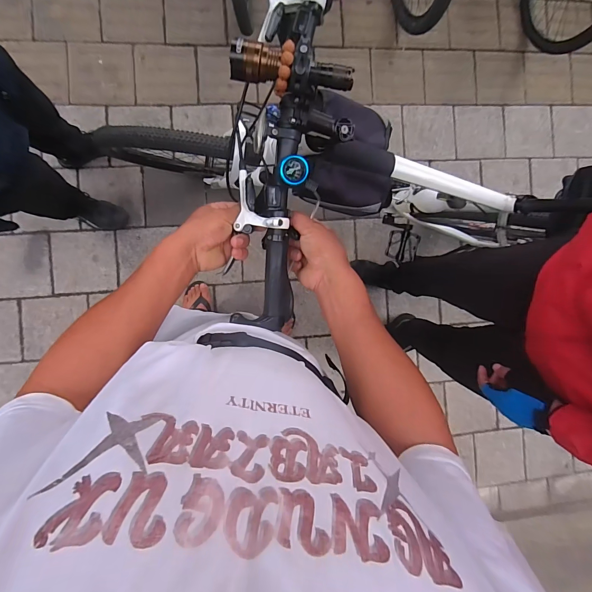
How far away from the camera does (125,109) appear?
48.20 inches

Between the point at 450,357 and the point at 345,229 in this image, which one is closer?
the point at 450,357

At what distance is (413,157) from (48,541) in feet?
5.15

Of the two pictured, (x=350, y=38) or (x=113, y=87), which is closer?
(x=113, y=87)

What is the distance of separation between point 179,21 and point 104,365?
4.857 feet

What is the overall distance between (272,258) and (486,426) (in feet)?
5.09

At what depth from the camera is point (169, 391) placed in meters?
0.27

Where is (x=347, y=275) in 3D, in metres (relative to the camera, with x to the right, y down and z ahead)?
(0.068, -0.029, 0.460)

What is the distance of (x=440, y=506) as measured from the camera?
0.947ft

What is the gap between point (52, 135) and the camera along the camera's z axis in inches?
35.70

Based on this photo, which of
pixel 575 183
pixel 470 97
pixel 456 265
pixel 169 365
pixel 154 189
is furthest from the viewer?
pixel 470 97

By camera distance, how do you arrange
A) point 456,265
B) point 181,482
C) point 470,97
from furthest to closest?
point 470,97 > point 456,265 > point 181,482

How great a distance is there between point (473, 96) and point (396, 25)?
0.45 m

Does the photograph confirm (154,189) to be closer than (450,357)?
No

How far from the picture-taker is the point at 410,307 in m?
1.49

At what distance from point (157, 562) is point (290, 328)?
1236 mm

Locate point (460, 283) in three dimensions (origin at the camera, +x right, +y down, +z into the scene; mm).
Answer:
(439, -39, 929)

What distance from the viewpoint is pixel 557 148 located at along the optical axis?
149.5 cm

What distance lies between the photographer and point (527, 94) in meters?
1.45

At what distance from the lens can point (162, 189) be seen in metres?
1.31

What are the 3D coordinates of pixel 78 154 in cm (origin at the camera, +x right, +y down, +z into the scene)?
(-78.2, -50.8, 111.2)

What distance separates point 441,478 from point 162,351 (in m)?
0.29

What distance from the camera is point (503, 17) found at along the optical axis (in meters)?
1.40
